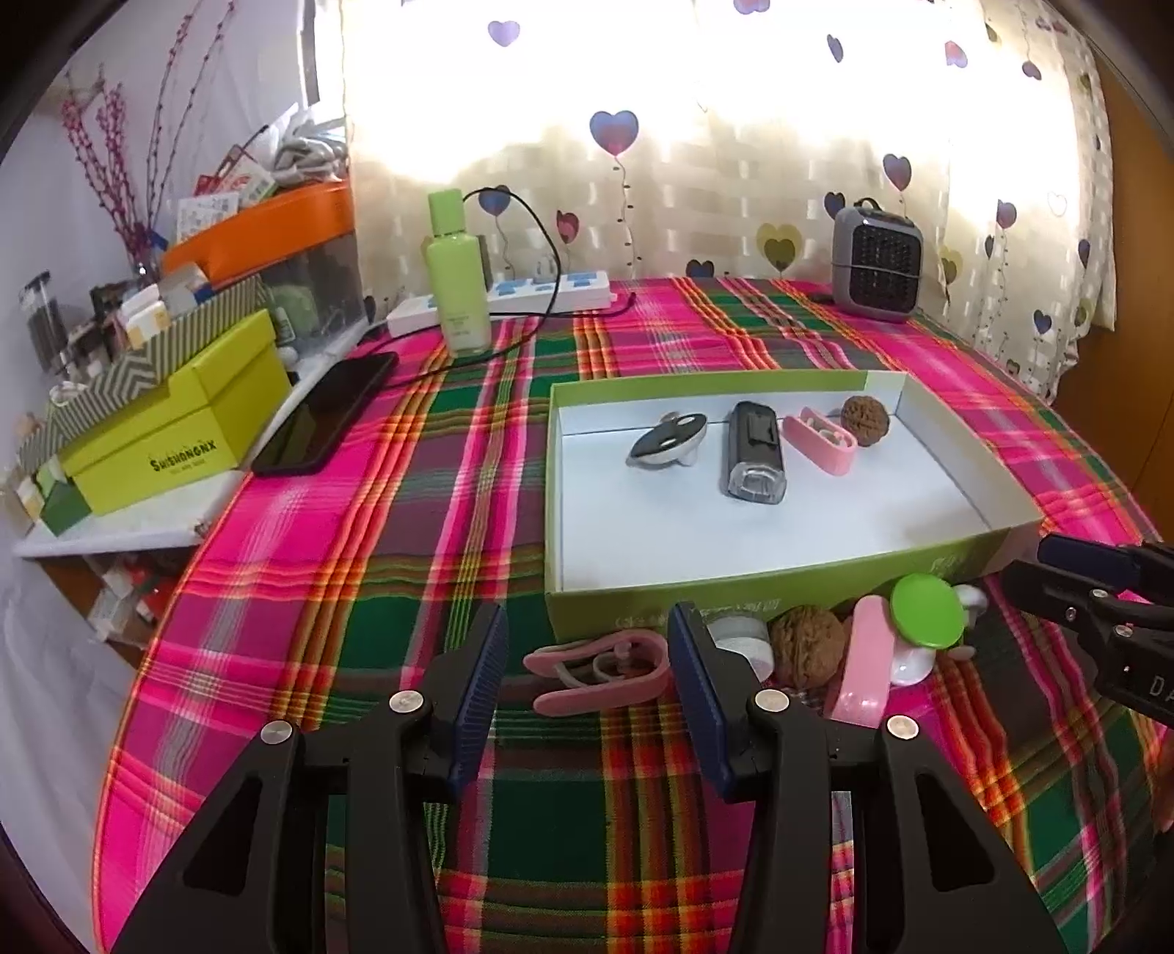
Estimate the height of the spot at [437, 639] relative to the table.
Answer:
0 millimeters
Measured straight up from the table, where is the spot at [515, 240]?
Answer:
59 millimeters
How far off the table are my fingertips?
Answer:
38 millimeters
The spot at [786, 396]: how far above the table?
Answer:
19 millimeters
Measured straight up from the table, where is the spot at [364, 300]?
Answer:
31 millimeters
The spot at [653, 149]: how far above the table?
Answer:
179 millimeters
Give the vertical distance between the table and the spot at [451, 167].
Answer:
185 millimeters
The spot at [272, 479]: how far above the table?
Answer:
0 millimeters
